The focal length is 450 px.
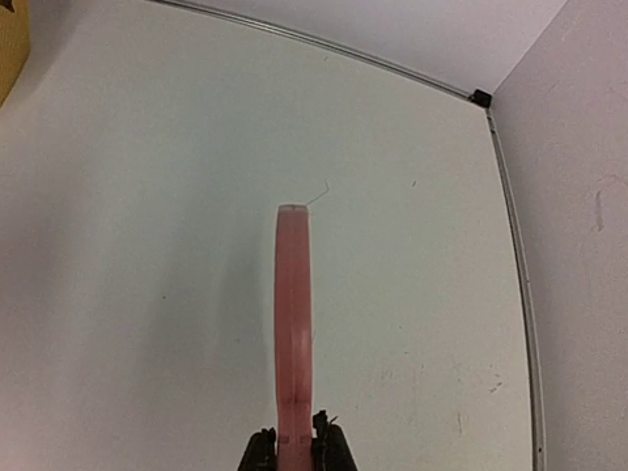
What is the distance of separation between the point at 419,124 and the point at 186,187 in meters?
0.32

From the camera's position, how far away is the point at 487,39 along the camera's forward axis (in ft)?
1.91

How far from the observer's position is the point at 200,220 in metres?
0.39

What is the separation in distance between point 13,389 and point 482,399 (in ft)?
1.30

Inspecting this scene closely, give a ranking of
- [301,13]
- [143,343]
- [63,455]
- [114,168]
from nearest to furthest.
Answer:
1. [63,455]
2. [143,343]
3. [114,168]
4. [301,13]

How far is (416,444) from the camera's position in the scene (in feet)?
1.14

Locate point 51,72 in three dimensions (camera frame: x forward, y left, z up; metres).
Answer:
(0.411, 0.286, 0.177)

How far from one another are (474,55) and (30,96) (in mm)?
594

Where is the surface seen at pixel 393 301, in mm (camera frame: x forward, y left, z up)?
(410, -73, -61)

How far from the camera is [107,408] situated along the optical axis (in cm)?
28.4

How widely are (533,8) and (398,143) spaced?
0.963 ft

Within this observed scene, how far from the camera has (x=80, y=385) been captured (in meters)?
0.28

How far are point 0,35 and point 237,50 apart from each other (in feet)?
0.93

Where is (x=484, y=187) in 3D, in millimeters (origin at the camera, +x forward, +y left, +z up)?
(539, -216, 59)

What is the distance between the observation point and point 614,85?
41.6 cm

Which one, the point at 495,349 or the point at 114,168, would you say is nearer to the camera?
the point at 114,168

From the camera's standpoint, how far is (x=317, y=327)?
0.37m

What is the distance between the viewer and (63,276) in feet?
1.04

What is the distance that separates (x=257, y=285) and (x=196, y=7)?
0.43 m

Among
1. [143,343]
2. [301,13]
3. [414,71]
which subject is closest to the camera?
[143,343]

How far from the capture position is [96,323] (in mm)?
311

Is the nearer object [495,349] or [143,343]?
[143,343]

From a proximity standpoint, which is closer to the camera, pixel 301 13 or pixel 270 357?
pixel 270 357
